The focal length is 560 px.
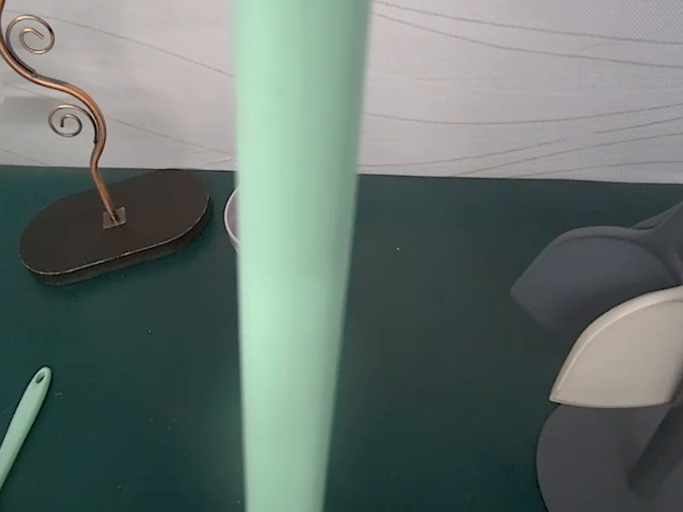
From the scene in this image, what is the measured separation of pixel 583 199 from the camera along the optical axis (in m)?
0.636

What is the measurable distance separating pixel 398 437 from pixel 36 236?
44.7 centimetres

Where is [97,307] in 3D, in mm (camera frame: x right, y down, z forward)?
(-256, 50, 567)

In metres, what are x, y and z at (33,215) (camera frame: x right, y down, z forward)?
(-0.387, -0.048, 0.664)

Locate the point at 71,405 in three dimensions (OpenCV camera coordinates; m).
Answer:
(-0.250, 0.128, 0.499)

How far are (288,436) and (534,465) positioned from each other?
0.440 m

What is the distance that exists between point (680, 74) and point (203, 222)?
19.11 inches

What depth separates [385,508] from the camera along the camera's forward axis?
1.447 ft

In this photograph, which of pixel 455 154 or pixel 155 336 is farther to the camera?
pixel 455 154

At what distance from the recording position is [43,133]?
2.238 feet

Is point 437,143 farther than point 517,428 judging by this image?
Yes

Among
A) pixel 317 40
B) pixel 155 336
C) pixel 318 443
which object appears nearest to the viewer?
pixel 317 40

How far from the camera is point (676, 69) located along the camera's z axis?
1.816ft

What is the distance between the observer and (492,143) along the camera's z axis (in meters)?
0.632

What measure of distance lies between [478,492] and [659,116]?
1.263 ft

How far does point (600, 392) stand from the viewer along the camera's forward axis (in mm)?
355

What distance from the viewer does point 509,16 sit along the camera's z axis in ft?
1.740

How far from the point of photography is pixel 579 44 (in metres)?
0.545

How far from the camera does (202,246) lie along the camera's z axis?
0.613 m

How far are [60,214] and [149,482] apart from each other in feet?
1.095

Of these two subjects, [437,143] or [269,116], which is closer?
[269,116]

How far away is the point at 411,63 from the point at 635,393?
1.136 feet

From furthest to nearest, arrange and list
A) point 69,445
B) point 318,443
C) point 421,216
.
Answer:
point 421,216, point 69,445, point 318,443
